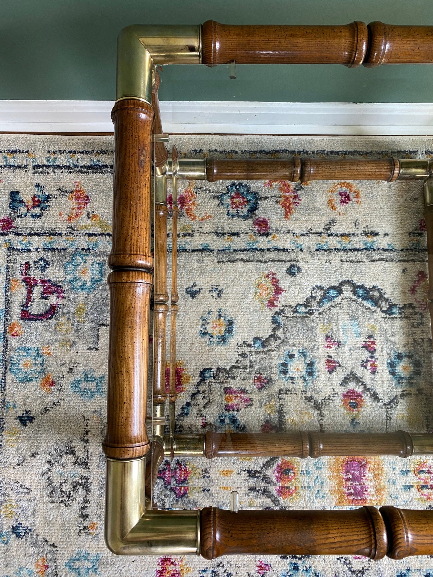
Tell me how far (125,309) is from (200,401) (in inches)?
9.0

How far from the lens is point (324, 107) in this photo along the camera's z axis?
2.56ft

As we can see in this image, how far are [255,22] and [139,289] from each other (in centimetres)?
54

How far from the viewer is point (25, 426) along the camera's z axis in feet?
2.83

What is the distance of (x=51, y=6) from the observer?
72 cm

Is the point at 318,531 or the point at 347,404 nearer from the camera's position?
the point at 318,531

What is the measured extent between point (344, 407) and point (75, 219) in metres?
0.69

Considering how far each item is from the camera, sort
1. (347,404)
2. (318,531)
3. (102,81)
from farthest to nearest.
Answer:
(102,81) > (347,404) > (318,531)

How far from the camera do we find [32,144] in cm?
93

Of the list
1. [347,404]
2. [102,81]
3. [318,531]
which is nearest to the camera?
[318,531]

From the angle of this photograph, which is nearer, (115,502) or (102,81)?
(115,502)

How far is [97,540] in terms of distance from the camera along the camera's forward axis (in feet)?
2.74

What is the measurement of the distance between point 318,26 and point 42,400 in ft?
2.89

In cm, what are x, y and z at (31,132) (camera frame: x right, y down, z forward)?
(-43, -37, 93)

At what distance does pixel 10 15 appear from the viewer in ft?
2.40

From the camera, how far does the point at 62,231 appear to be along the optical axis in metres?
0.90

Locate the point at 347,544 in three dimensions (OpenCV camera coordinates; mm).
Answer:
(183, 359, 555)

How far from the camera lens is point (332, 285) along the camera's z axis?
707 millimetres

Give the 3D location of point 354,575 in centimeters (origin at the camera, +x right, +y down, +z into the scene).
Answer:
(29, 59, 82)

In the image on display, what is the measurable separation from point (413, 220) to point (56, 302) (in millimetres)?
748

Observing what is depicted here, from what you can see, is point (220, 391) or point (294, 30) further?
point (220, 391)

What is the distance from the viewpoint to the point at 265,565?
32.2 inches

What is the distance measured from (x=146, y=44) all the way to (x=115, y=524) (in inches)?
27.8
